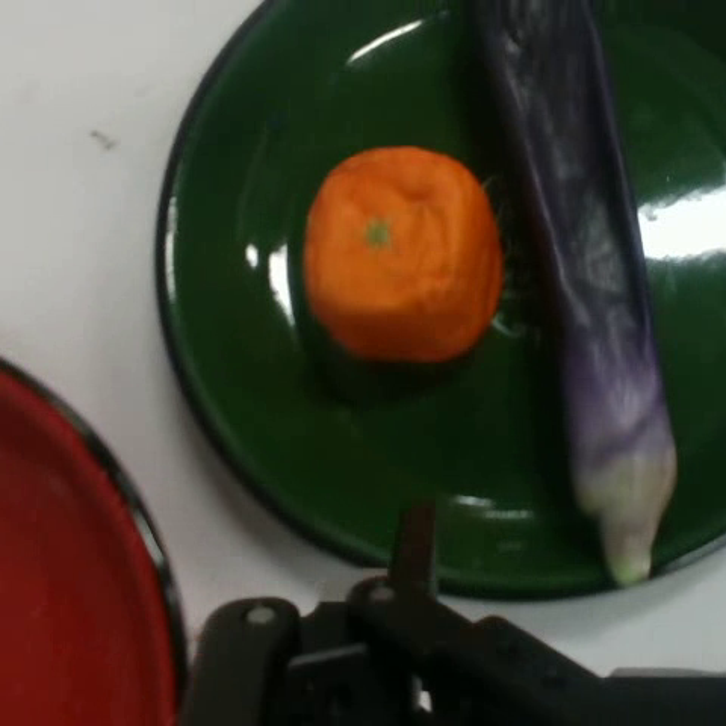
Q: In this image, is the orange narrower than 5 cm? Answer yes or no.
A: No
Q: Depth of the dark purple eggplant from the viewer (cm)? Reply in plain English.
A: 28.8 cm or so.
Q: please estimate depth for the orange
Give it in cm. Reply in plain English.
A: Close to 26.6 cm.
